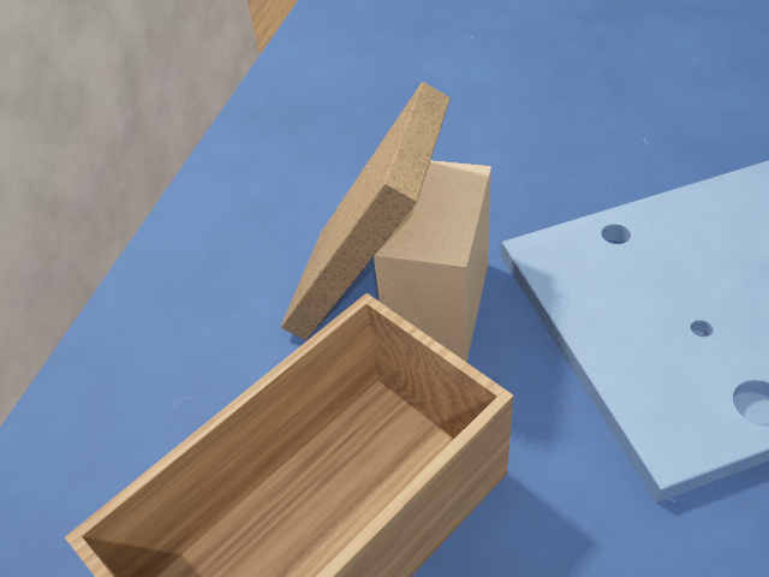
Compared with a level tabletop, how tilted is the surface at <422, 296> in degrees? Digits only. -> 90
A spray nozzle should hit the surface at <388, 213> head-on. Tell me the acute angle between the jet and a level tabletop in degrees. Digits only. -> 0
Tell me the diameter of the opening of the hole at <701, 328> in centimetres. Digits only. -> 0.8
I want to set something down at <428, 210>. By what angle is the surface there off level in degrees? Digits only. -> 0
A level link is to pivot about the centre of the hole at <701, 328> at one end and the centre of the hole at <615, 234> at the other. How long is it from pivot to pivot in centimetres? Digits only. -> 5.9
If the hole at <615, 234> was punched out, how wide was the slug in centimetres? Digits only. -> 1.3
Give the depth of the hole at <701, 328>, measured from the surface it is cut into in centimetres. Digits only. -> 0.7
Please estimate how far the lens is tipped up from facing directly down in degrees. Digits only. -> 42
